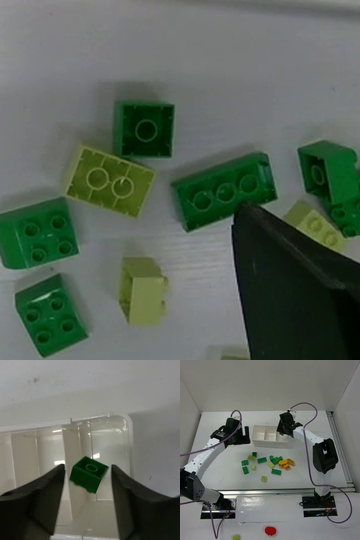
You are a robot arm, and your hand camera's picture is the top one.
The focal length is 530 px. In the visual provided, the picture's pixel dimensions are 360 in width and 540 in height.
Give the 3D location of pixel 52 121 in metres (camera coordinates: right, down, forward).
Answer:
(-0.076, -0.035, 0.308)

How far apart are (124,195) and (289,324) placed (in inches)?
8.42

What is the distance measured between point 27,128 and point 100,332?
14.3 cm

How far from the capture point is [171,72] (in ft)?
1.063

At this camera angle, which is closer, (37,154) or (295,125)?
(37,154)

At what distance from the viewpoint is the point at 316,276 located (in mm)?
95

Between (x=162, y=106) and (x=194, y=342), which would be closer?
(x=162, y=106)

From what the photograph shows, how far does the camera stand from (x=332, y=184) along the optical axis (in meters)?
0.343

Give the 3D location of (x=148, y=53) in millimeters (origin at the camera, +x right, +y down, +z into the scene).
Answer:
(-19, -76, 317)

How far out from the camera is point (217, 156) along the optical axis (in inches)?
13.66

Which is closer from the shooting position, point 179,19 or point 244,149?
point 179,19

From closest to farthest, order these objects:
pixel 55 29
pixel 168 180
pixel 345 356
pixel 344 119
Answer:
pixel 345 356, pixel 55 29, pixel 168 180, pixel 344 119

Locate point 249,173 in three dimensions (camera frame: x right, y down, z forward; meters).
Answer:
(0.043, -0.004, 0.346)

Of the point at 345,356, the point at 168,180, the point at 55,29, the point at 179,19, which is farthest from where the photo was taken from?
the point at 168,180

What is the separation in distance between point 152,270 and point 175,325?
2.26 inches

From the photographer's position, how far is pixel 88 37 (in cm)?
30.3

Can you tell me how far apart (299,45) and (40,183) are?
18.5 cm

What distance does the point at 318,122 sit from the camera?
1.195 feet

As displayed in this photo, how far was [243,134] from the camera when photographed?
0.349 metres

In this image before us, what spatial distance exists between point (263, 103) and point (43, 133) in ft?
0.460

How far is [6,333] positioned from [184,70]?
20.0 centimetres

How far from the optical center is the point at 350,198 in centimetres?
34.8

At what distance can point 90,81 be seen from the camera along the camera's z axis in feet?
1.016
